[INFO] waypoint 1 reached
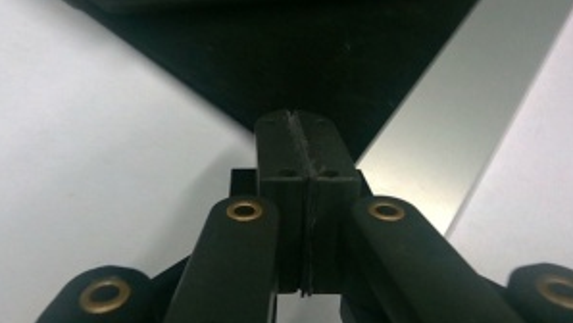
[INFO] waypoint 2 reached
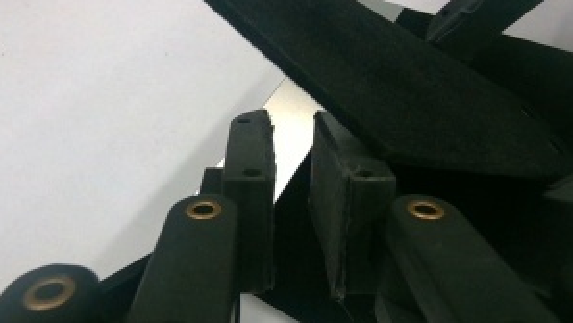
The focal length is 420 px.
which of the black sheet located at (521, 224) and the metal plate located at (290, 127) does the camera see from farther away metal plate
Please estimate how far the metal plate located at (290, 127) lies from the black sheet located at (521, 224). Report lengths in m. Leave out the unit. 0.090
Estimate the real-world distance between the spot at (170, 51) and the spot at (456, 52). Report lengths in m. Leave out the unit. 0.135
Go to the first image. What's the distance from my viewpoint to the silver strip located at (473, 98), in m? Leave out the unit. 0.141
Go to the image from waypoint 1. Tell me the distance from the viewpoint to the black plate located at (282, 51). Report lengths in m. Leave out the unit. 0.121
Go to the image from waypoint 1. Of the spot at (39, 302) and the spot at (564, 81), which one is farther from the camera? spot at (564, 81)
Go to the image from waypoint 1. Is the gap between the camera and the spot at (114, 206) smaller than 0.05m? no
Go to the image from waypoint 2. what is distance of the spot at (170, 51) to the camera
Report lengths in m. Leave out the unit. 0.212
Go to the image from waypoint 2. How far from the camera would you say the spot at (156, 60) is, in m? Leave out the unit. 0.208
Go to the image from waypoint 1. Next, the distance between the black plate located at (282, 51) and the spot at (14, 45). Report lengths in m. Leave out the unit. 0.082
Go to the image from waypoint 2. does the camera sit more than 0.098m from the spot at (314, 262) yes
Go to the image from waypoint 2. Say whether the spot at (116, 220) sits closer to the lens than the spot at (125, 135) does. yes
